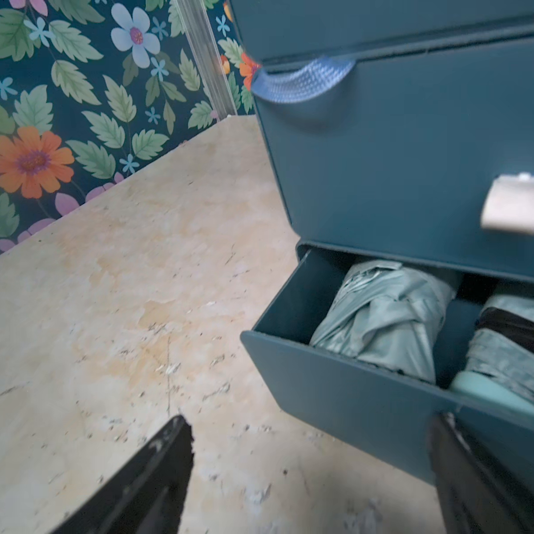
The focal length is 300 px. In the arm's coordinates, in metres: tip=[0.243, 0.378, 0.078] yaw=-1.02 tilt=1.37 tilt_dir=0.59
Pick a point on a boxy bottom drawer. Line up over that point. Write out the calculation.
Boxy bottom drawer: at (348, 383)
Where the gripper would land: (334, 504)
Gap right in the picture ≈ 0.016 m
Gap up in the picture ≈ 0.020 m
Picture right, in the arm's axes = (cos(yaw), sin(yaw)) = (cos(-1.02), sin(-1.02)) = (0.523, -0.852)
Picture up, in the arm's axes = (-sin(yaw), cos(yaw)) = (0.852, 0.523)
Move = gap right × picture right + gap up × picture up = 0.016 × (0.523, -0.852) + 0.020 × (0.852, 0.523) = (0.025, -0.003) m
Goal = tip + move = (0.243, 0.378) + (0.025, -0.003) = (0.268, 0.375) m
Distance to move = √(0.025² + (-0.003)²) = 0.025 m
Already lined up (within 0.02 m)? 0.025 ≥ 0.02, so no
